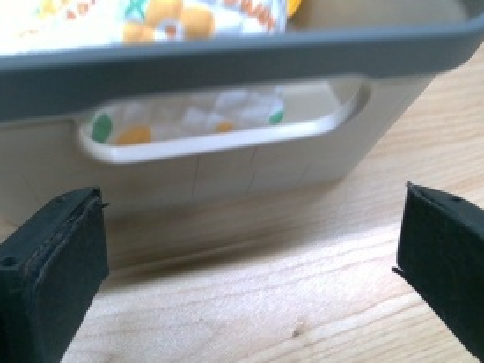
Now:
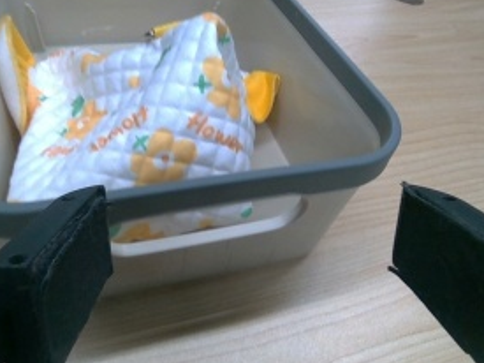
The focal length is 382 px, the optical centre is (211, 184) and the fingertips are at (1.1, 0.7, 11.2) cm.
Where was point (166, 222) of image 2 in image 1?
[171, 126]
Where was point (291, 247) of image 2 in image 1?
[330, 164]
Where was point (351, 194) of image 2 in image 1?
[424, 86]
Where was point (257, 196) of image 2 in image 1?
[302, 77]
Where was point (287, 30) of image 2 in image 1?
out of view
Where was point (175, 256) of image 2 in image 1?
[184, 167]
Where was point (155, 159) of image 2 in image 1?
[157, 31]
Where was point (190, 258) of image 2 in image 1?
[205, 171]
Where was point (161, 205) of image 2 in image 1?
[166, 81]
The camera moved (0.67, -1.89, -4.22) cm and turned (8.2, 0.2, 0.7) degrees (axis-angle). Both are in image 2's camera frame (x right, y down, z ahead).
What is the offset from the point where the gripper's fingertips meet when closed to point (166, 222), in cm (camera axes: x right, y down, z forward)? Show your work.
In image 1: (171, 126)
Lens distortion: small
Corrected for the turn = (171, 126) rotated by (-8.2, -0.2, -0.7) degrees = (170, 182)
Parallax in y = 182 - 222 = -40 px
Pixels from centre = 182 - 184 = -2 px
Depth = (focal length * move down - pixels from centre * move ahead) / parallax = (382 * (-1.89) - (-2) * (-4.22)) / (-40) = (-721.98 - 8.44) / (-40) = -730.42 / (-40) = 18.3 cm
Right of the camera = (x - centre x) * depth / focal length = (166 - 211) * 18.3 / 382 = -2.2 cm
Down from the camera = (y - centre y) * depth / focal length = (222 - 184) * 18.3 / 382 = 1.8 cm
Offset = (right, down, depth) - fingertips = (-2.2, 1.8, 18.3) - (1.1, 0.7, 11.2) = (-3.3, 1.1, 7.1) cm
If I closed now, would that point be between the fingertips? no
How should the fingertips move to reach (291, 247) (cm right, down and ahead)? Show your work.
In image 1: (330, 164)
Lens distortion: small
Corrected for the turn = (330, 164) rotated by (-8.2, -0.2, -0.7) degrees = (329, 217)
Parallax in x = 329 - 291 = 38 px
Pixels from centre = 329 - 211 = 118 px
Depth = (focal length * move right - pixels from centre * move ahead) / parallax = (382 * 0.67 - 118 * (-4.22)) / 38 = (255.94 - (-497.96)) / 38 = 753.9 / 38 = 19.8 cm
Right of the camera = (x - centre x) * depth / focal length = (291 - 211) * 19.8 / 382 = 4.1 cm
Down from the camera = (y - centre y) * depth / focal length = (247 - 184) * 19.8 / 382 = 3.3 cm
Offset = (right, down, depth) - fingertips = (4.1, 3.3, 19.8) - (1.1, 0.7, 11.2) = (3.0, 2.6, 8.6) cm
If I closed now, would that point be between the fingertips? no
